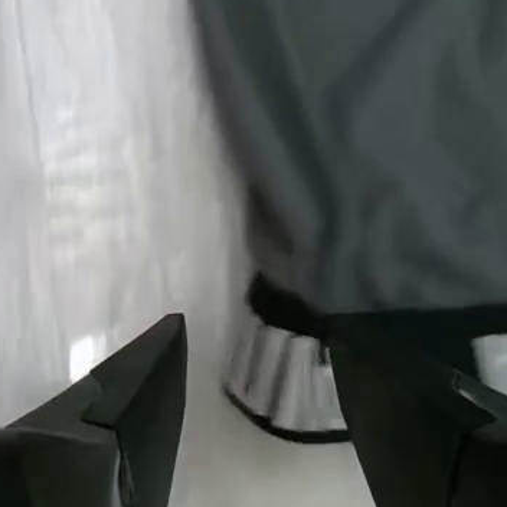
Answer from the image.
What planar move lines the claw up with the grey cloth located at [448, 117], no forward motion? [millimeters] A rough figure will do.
Move the gripper 90 millimeters to the right and 44 millimeters up.

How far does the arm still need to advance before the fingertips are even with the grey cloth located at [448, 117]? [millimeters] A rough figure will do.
Close to 111 millimeters.

